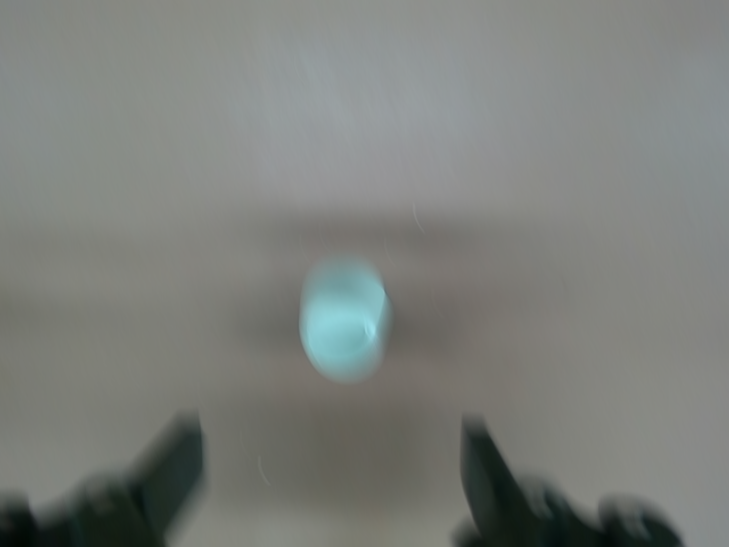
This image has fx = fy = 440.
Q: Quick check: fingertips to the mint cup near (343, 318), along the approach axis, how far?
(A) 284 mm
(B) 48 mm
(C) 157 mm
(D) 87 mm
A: C
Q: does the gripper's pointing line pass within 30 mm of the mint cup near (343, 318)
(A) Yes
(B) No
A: A
